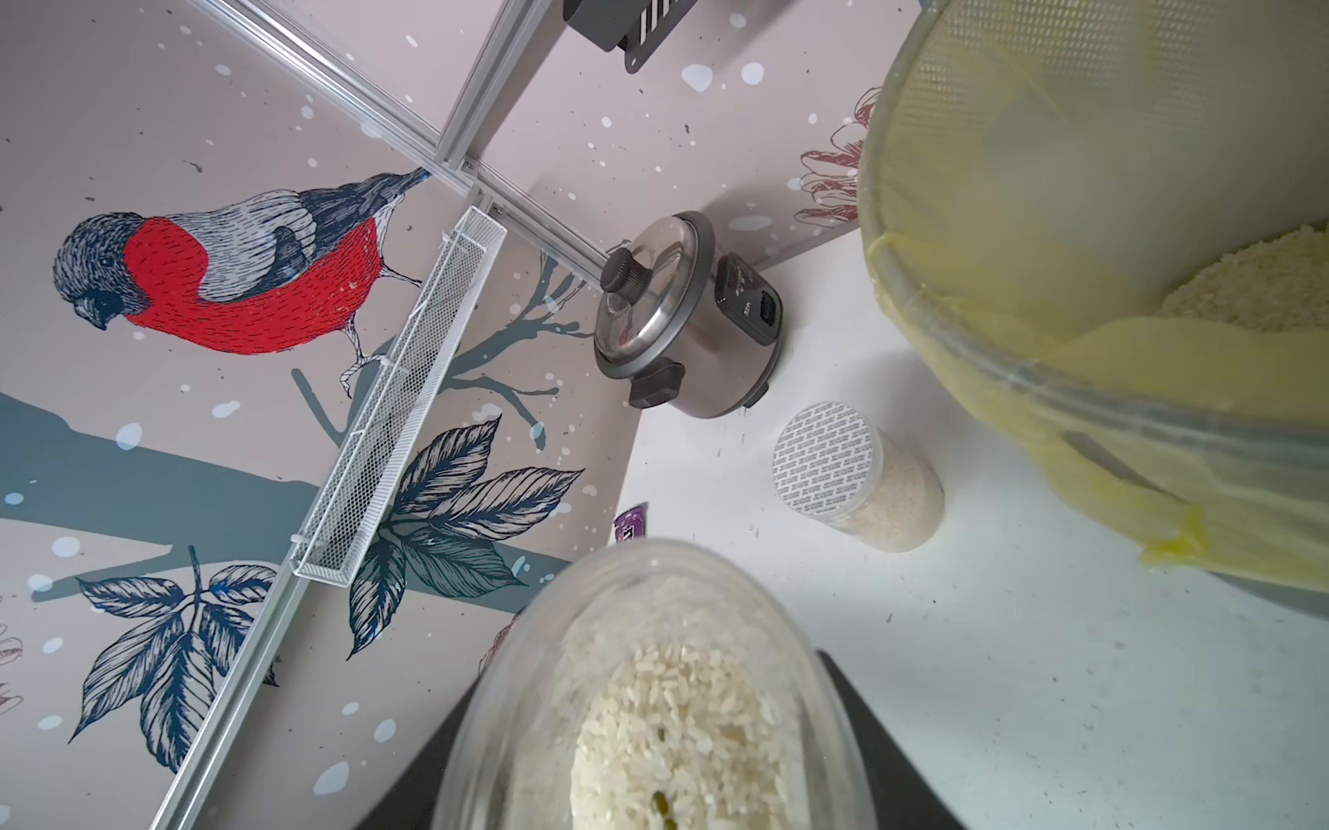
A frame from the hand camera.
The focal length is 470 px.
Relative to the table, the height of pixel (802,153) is nine centimetres.
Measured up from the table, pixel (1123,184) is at thirteen centimetres.
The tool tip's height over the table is thirty-four centimetres.
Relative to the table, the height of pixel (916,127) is twenty-seven centimetres.
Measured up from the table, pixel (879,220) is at twenty-eight centimetres.
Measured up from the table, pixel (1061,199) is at sixteen centimetres.
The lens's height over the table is forty-one centimetres.
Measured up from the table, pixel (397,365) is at thirty-five centimetres.
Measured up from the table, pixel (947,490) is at zero centimetres.
